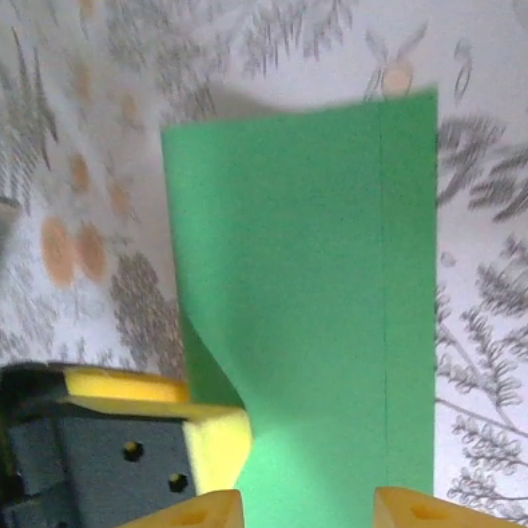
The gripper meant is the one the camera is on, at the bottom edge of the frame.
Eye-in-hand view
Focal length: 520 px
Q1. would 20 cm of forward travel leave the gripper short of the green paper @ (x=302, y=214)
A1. Nope

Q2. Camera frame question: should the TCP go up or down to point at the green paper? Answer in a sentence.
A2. For pointing at the green paper, the required shift in the wrist image is up.

